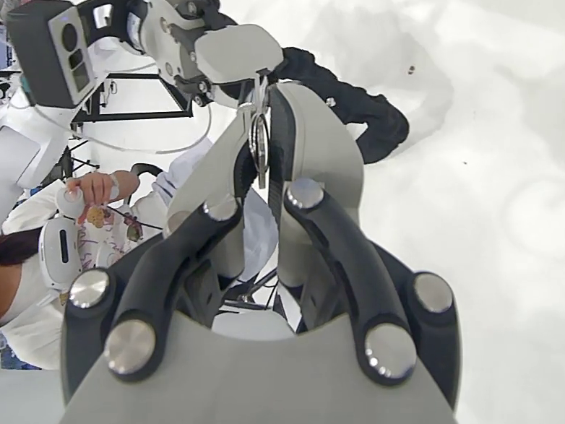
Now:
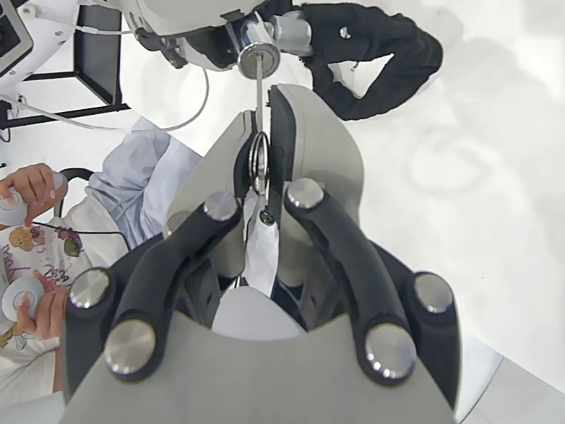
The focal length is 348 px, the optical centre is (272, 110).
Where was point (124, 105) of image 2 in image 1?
[191, 113]
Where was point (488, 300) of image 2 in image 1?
[478, 382]
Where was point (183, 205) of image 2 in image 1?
on the gripper
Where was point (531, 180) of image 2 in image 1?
[533, 283]
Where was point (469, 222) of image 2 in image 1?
[471, 305]
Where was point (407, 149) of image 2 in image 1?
[424, 224]
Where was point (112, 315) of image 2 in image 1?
on the gripper
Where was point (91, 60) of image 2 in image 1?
hidden
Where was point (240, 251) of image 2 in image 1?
on the gripper
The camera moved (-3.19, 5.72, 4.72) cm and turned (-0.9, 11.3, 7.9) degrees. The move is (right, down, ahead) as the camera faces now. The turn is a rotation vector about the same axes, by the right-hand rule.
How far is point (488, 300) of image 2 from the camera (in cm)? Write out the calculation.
In image 1: (478, 382)
Lens distortion: too large to triangulate
Depth ≈ 30.9 cm
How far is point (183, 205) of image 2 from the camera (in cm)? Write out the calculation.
In image 1: it moves with the camera, so can't triangulate
Depth ≈ 9.2 cm
